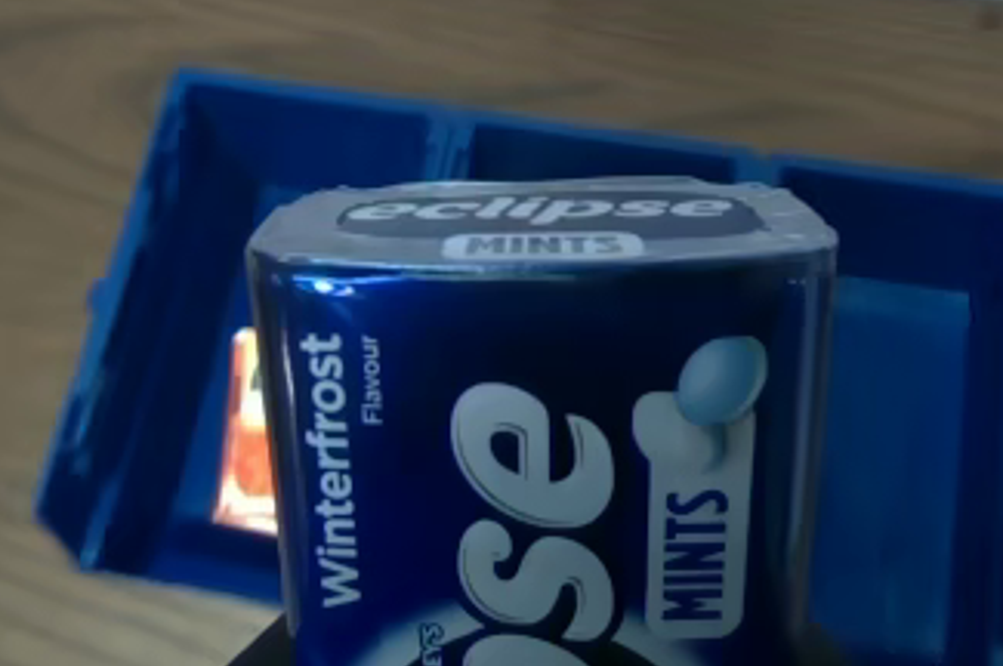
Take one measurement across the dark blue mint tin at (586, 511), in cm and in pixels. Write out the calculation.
Real size ≈ 3.7 cm
Endpoints: (279, 511), (813, 511)
Size in pixels = 813 - 279 = 534 px
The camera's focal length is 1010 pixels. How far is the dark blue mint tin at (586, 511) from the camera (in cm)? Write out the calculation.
Distance from the camera = focal length × real size / size in pixels = 1010 × 3.7 / 534 = 7.0 cm
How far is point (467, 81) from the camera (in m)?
0.430
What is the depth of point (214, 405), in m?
0.375
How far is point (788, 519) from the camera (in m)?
0.070
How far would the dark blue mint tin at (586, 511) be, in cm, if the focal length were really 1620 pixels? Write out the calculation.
Distance from the camera = focal length × real size / size in pixels = 1620 × 3.7 / 534 = 11.2 cm
